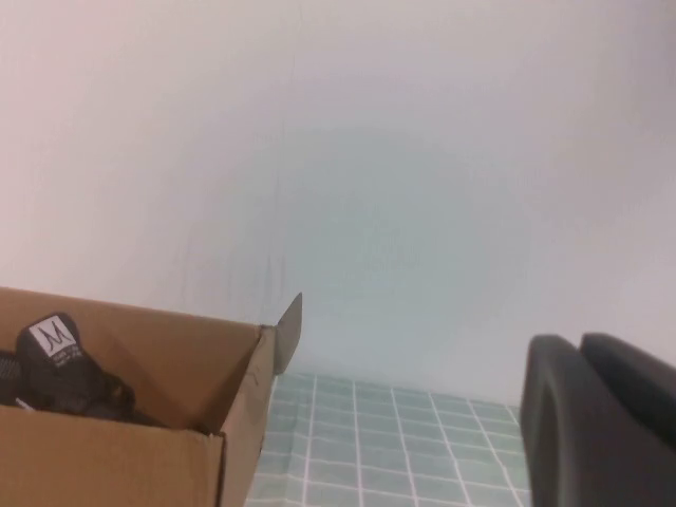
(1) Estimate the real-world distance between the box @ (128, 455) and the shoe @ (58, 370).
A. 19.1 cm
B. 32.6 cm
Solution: A
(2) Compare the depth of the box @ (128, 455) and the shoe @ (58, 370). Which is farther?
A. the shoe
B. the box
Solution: A
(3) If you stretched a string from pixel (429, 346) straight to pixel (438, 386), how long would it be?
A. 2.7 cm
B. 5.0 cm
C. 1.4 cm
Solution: B
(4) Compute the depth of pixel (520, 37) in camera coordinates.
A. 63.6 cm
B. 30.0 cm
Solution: A
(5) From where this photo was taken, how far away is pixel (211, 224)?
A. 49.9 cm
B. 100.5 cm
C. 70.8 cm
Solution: C
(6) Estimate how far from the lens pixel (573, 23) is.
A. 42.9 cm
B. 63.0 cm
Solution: B
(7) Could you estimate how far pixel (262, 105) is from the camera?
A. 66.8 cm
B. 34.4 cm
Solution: A
